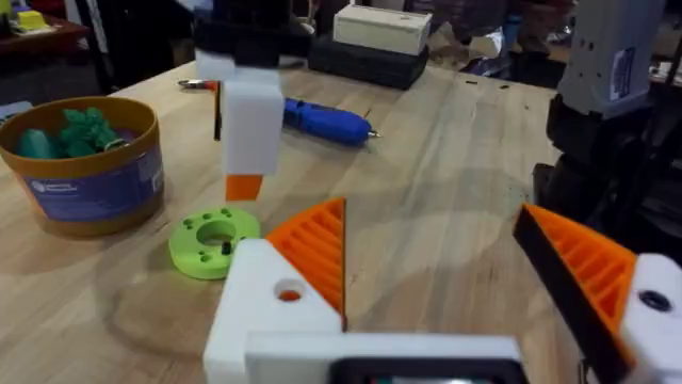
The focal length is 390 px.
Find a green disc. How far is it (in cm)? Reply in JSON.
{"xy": [209, 233], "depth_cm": 39.8}
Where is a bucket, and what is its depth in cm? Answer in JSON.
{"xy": [96, 192], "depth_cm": 35.7}
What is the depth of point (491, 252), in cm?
42.1
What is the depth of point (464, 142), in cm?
62.6
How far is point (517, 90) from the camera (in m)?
0.851
